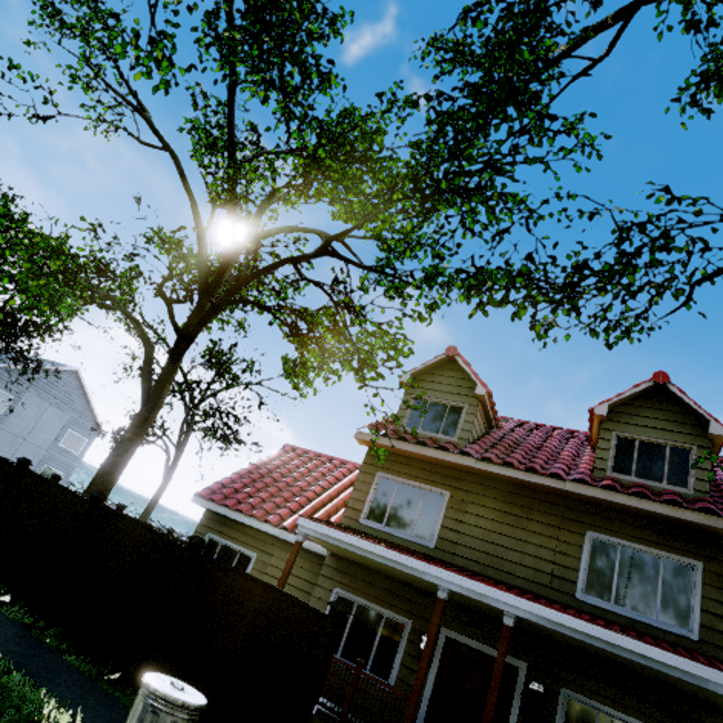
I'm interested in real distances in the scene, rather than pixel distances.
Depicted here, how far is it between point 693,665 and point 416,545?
5.52 meters

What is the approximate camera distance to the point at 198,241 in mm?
16838

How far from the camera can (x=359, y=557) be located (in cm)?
1090

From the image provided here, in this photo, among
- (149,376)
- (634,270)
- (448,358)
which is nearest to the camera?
(634,270)

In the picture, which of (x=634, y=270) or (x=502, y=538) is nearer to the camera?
(x=634, y=270)

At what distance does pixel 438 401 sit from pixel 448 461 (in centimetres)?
203

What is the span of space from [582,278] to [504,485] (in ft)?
19.6

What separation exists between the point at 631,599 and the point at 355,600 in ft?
18.8

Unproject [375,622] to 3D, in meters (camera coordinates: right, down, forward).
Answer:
(0.28, 5.86, 11.34)

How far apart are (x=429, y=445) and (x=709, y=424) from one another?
6.12 m

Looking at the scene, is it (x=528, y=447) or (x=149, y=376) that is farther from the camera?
(x=149, y=376)

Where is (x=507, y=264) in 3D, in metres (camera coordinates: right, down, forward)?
(2.80, -1.90, 9.65)

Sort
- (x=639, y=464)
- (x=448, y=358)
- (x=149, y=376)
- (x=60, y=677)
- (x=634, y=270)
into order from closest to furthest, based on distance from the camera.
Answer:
1. (x=60, y=677)
2. (x=634, y=270)
3. (x=639, y=464)
4. (x=448, y=358)
5. (x=149, y=376)

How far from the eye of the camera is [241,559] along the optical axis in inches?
560

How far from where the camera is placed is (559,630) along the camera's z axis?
27.9 feet

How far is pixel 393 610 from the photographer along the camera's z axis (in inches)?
445

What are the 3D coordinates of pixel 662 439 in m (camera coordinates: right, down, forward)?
(6.67, 1.71, 11.46)

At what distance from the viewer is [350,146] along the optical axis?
15209mm

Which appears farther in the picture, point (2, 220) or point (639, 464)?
point (639, 464)

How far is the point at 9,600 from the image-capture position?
29.0 ft

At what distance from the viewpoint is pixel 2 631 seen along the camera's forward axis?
7.16m

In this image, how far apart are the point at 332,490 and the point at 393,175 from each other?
387 inches

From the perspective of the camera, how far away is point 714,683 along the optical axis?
758 centimetres
